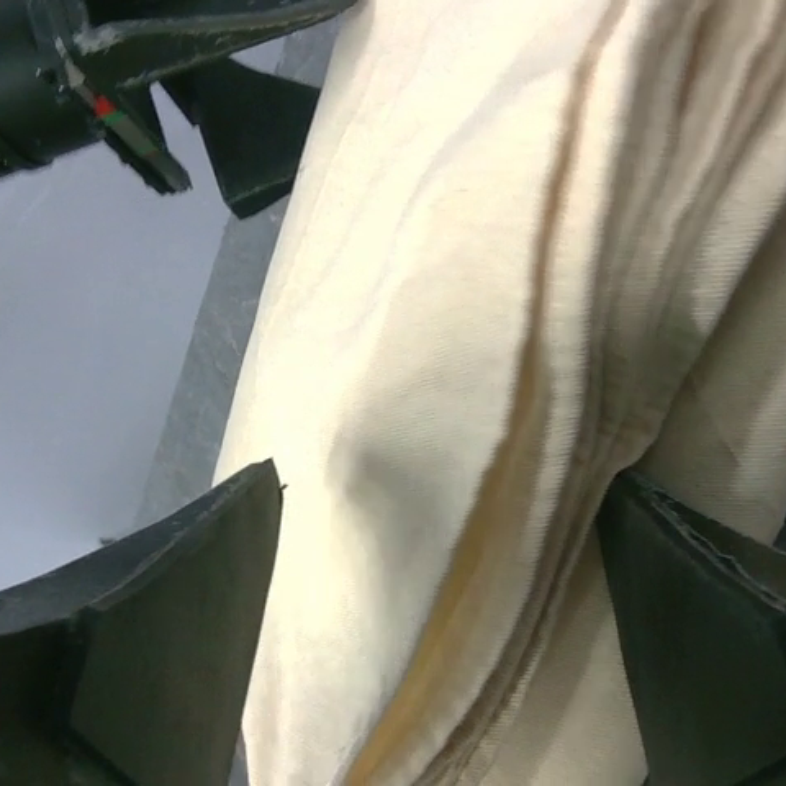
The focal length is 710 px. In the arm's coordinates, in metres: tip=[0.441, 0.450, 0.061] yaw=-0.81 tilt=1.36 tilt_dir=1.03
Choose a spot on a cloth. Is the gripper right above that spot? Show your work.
Cloth: at (618, 180)
Where the gripper would land: (436, 475)
Gap right in the image ≈ 0.060 m
Gap up in the image ≈ 0.035 m
Image right, in the arm's axes = (cos(yaw), sin(yaw)) = (cos(-0.81), sin(-0.81)) = (0.689, -0.724)
Image up, in the arm's axes = (-sin(yaw), cos(yaw)) = (0.724, 0.689)
Move = gap right · image right + gap up · image up = 0.060 · (0.689, -0.724) + 0.035 · (0.724, 0.689) = (0.067, -0.019) m
New position = tip + move = (0.441, 0.450) + (0.067, -0.019) = (0.508, 0.431) m
Length of the move = √(0.067² + (-0.019)²) = 0.070 m
Lined up (within 0.02 m)? 0.070 ≥ 0.02, so no
